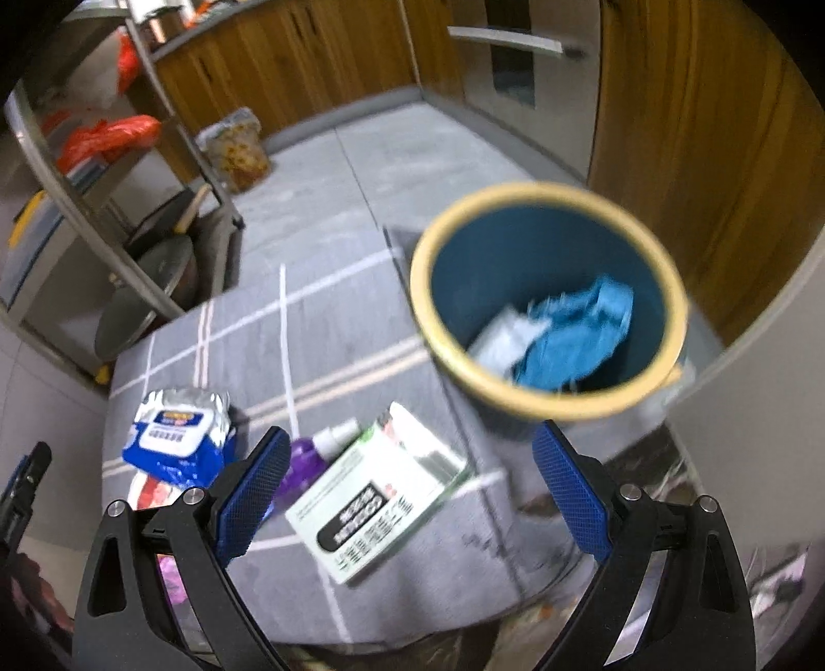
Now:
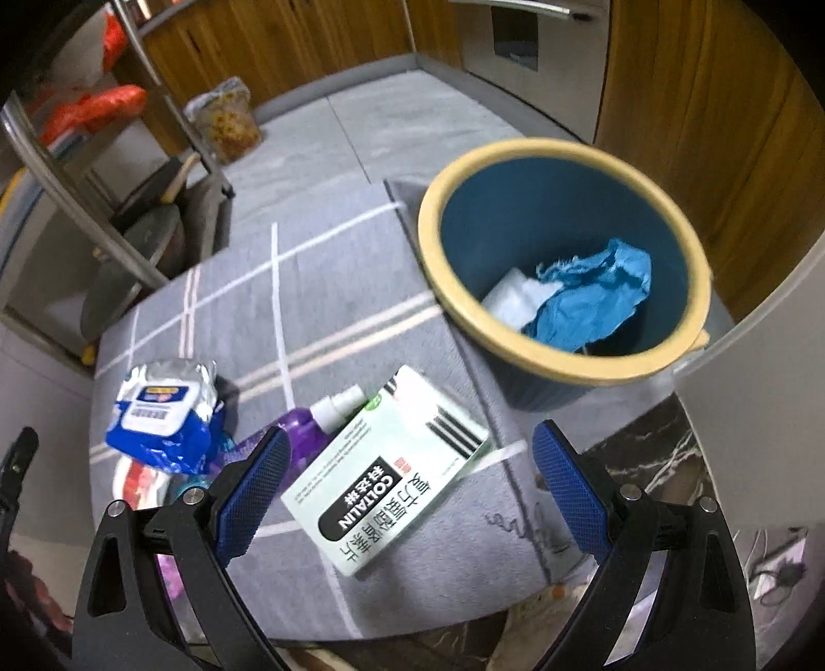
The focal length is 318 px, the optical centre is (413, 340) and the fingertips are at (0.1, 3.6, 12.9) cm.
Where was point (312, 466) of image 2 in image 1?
[312, 487]
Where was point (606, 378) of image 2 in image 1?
[585, 413]
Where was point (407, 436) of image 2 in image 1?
[395, 465]
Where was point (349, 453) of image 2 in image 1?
[345, 477]
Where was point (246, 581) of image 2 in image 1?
[248, 589]
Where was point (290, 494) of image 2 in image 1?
[293, 511]
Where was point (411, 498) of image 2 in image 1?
[396, 518]
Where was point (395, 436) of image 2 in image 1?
[385, 464]
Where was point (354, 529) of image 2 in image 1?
[347, 543]
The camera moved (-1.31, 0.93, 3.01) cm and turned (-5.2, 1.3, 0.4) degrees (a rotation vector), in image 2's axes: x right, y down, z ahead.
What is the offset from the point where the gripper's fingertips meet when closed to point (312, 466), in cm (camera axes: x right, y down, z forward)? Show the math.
Match in image 1: (312, 487)
Lens distortion: too large to triangulate
Depth by eye ~ 18.7 cm
Right of the camera ~ -6.5 cm
Down from the camera ~ 8.1 cm
Offset = (right, down, depth) - fingertips = (-6.5, 8.1, 18.7) - (0.1, 3.6, 12.9) = (-6.6, 4.5, 5.8) cm
Between the fingers? no
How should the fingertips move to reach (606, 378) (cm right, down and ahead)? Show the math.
Match in image 1: (585, 413)
Lens distortion: too large to triangulate
Depth by eye ~ 16.6 cm
Right of the camera ~ 11.7 cm
Down from the camera ~ 2.3 cm
Offset = (right, down, depth) - fingertips = (11.7, 2.3, 16.6) - (0.1, 3.6, 12.9) = (11.6, -1.3, 3.7) cm
Between the fingers? no
